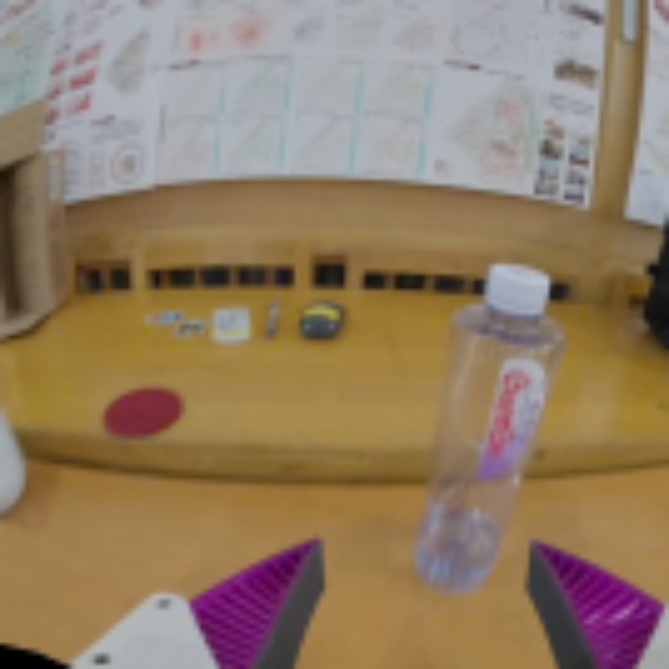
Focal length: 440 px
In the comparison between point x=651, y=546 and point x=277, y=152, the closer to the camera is point x=651, y=546.
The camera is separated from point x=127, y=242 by 81 cm.
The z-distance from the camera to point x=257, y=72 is 67 cm.
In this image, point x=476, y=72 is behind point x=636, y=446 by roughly 28 cm.
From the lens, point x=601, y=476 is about 38 cm away.
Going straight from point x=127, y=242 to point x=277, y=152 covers 36 cm.
